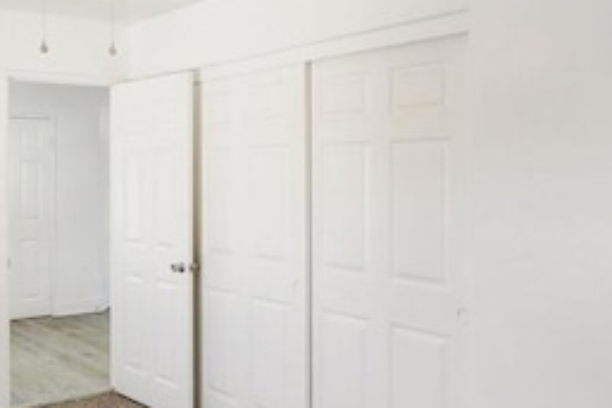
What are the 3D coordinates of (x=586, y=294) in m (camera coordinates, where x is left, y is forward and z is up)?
(-0.92, 2.76, -0.30)

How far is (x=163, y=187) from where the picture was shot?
439 cm

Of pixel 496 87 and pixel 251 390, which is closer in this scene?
pixel 496 87

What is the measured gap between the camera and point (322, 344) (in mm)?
3744

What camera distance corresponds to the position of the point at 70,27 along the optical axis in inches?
177

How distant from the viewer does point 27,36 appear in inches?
168

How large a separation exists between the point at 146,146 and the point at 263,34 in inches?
44.2

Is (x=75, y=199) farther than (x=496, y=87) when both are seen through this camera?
Yes

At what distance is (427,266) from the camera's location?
3329 millimetres

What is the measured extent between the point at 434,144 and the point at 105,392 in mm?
2807

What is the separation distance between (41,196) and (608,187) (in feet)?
18.4

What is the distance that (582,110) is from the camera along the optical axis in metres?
2.77

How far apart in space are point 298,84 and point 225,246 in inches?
41.6

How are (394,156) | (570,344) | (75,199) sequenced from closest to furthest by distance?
(570,344) → (394,156) → (75,199)

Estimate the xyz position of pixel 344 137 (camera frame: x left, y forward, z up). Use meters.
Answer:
(-0.16, 3.61, 0.32)

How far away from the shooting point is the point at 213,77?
14.0 ft

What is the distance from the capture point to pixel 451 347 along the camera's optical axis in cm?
326

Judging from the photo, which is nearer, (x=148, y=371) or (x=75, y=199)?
(x=148, y=371)

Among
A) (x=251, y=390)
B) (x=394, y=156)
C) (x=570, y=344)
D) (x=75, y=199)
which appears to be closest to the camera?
(x=570, y=344)

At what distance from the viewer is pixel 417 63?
130 inches

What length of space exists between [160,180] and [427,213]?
1.77 meters

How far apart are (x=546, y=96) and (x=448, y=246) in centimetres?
75

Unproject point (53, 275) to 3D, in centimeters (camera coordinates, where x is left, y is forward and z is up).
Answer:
(254, 707, -73)
